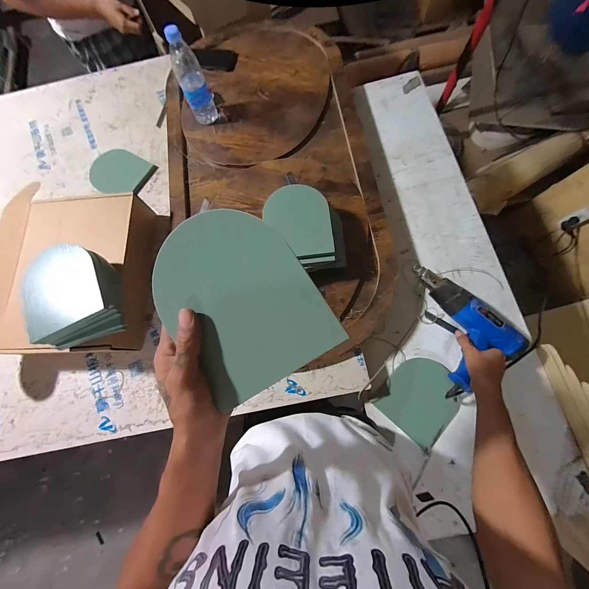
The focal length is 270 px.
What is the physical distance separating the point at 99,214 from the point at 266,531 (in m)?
0.74

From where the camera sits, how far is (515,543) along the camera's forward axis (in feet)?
1.09

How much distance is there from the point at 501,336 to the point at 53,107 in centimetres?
144.2

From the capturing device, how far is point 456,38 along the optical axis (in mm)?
1424

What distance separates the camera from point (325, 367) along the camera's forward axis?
0.62 meters

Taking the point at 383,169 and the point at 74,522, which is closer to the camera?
the point at 383,169

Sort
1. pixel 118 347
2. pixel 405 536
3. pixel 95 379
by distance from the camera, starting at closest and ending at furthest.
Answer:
pixel 405 536, pixel 118 347, pixel 95 379

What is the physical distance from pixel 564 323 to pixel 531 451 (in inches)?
45.15

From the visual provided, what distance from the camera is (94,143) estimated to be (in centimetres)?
84.7

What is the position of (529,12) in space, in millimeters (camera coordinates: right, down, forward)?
(1310, -1569, 1477)

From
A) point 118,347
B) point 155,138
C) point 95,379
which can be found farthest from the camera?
point 155,138

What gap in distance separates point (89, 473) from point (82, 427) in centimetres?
107.7

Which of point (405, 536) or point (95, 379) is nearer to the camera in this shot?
point (405, 536)

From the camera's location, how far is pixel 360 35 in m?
1.61

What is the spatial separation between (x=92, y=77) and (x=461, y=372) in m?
1.42

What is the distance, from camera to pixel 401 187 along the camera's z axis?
0.76 m

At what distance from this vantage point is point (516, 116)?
147.3cm

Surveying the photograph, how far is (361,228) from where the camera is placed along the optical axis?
665 mm

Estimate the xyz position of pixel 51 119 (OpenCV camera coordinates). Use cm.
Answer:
(-78.6, -56.7, 86.6)

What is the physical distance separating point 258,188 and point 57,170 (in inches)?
25.99

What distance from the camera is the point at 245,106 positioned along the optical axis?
2.541 ft

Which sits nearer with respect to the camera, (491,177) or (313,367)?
(313,367)

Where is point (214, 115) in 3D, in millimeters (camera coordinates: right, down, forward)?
(-232, -520, 777)
